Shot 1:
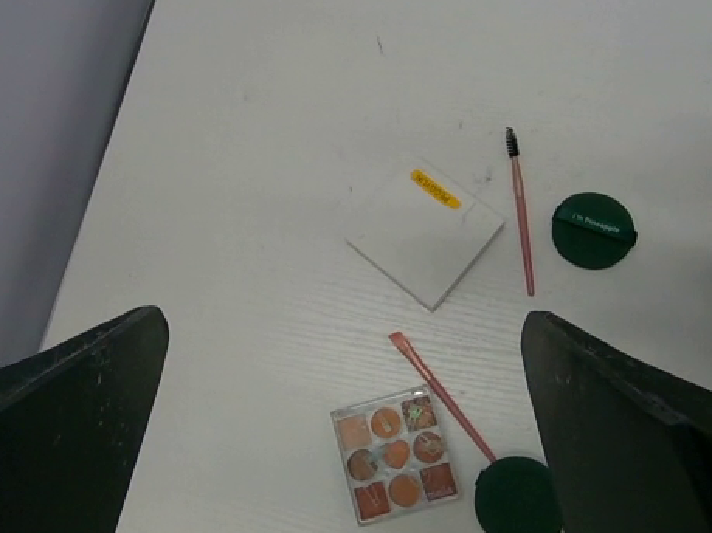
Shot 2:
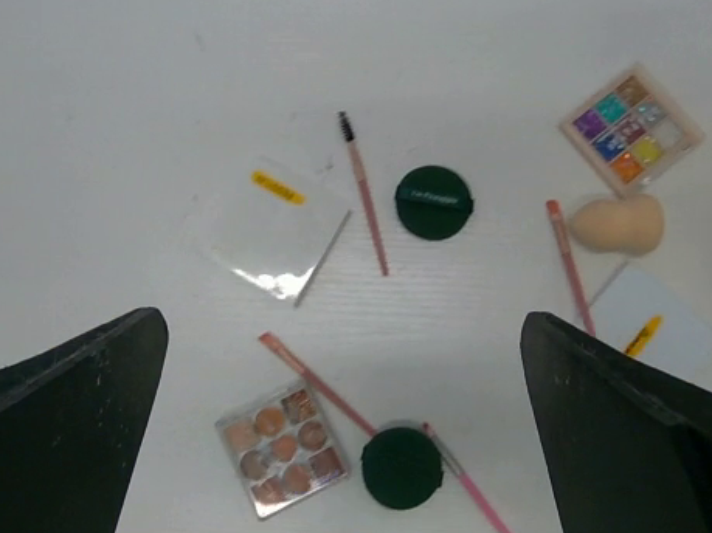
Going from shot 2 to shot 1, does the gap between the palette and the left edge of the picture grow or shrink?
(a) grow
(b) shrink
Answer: (b) shrink
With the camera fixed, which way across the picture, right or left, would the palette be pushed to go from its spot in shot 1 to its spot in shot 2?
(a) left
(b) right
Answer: (b) right
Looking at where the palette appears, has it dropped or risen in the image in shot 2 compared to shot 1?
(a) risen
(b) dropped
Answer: (a) risen
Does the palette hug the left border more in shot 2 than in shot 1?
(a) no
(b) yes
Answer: (a) no
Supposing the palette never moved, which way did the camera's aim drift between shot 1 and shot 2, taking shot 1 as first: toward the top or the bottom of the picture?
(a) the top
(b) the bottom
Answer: (b) the bottom
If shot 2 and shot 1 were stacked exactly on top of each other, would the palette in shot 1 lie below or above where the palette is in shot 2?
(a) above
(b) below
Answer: (b) below
